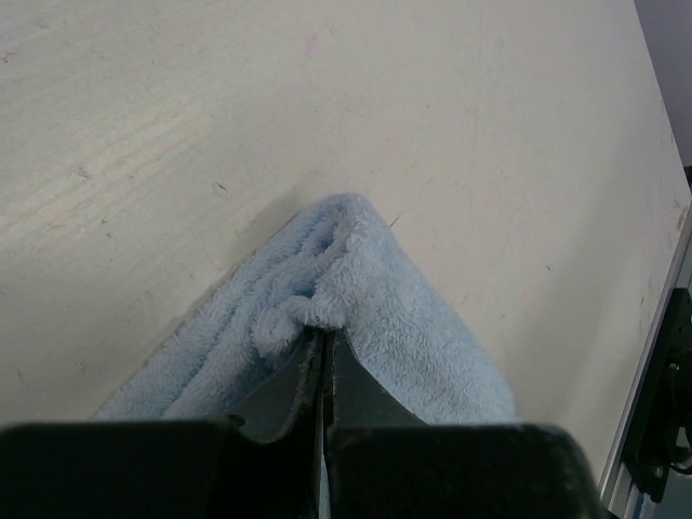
### Depth to the spot at (260, 329), please. Report lengths in cm. Tell me briefly.
I'd say 13.6 centimetres.

### Is it the spot at (157, 158) or the spot at (549, 384) that's closer to the camera? Tell me briefly.
The nearer one is the spot at (157, 158).

### need distance the spot at (3, 185) to the spot at (508, 75)
Report lengths in cm. Tell me briefly.
Close to 26.1 centimetres.

### What is the distance between the camera and the spot at (547, 50), in cm? Tell me briefly.
It's about 29.3 centimetres away.

